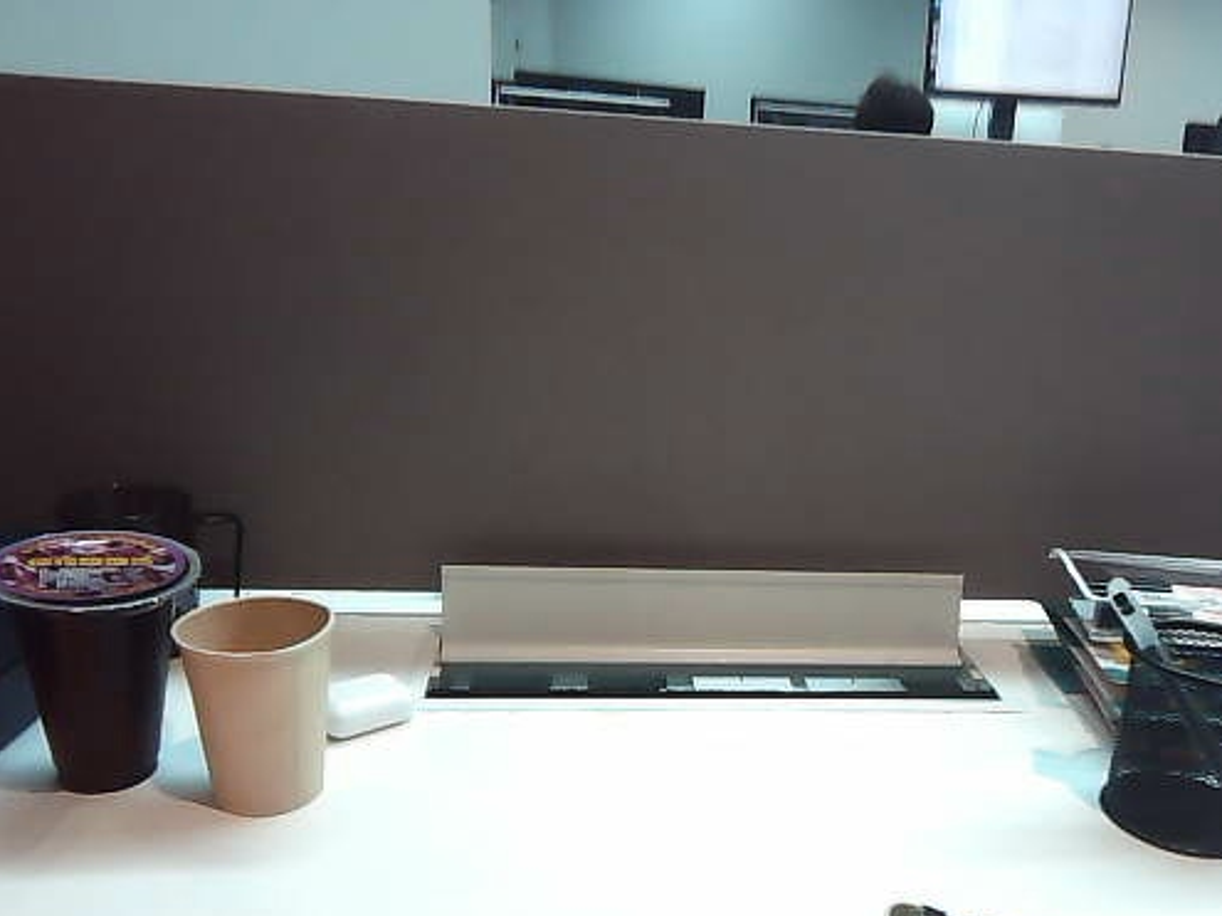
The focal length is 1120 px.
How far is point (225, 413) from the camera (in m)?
0.732
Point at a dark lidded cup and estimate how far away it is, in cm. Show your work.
Position in the image: (92, 655)
Endpoints: (71, 532), (160, 744)
Apparent span = sqrt((160 - 71)^2 + (744 - 532)^2) = 230 px
Actual span: about 11.5 cm
Depth = focal length * actual span / apparent span = 1120 * 11.5 / 230 = 56.0 cm
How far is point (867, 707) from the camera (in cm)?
71.7
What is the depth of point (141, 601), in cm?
52.3
